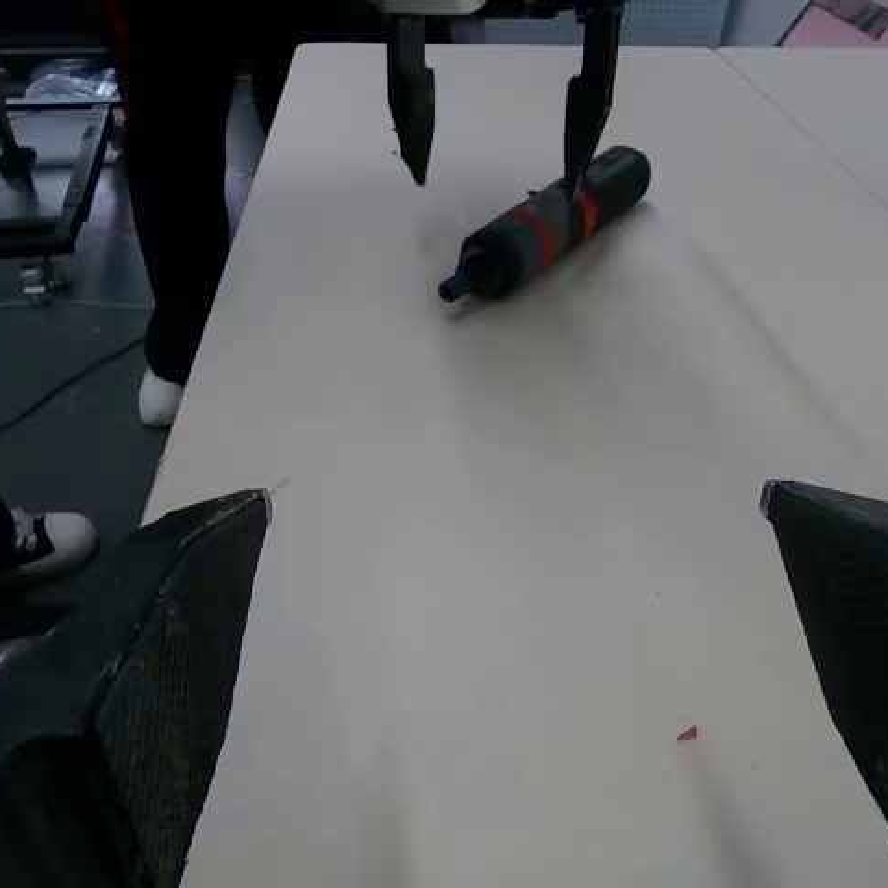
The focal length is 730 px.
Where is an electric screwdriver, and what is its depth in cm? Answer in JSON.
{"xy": [522, 241], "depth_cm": 32.6}
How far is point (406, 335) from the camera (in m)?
0.323
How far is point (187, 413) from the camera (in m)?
0.283
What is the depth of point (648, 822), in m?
0.175
